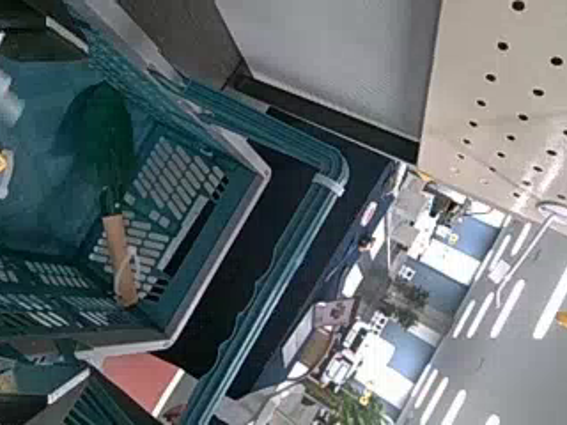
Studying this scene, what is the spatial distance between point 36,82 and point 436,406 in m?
5.469

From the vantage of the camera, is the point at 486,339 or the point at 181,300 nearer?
the point at 181,300

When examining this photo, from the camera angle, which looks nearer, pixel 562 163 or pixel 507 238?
pixel 562 163

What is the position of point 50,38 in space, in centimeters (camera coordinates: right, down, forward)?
(-6.8, -5.1, 11.1)

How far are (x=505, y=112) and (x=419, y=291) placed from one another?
5.921 metres

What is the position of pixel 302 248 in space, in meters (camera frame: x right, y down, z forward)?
(0.010, 0.019, 0.201)

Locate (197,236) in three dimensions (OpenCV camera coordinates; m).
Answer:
(-0.085, 0.024, 0.380)

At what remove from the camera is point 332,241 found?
1471mm

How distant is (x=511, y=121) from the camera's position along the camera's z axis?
0.896 ft

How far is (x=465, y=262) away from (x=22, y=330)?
226.67 inches

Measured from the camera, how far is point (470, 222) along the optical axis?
16.900 ft

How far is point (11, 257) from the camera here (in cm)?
34.7

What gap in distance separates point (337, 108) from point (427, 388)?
5.484 metres

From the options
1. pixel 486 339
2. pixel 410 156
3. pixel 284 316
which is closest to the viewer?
pixel 410 156

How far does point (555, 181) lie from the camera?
30.8 centimetres

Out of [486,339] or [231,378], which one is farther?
[486,339]

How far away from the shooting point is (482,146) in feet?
1.054

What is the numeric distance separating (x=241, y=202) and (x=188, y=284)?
9.4 cm

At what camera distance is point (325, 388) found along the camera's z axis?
6555mm

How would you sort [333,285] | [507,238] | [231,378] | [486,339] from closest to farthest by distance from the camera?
[231,378], [333,285], [486,339], [507,238]

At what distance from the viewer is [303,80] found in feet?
1.487

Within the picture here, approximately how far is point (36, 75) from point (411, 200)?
16.545 feet

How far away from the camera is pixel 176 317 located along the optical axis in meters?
0.364
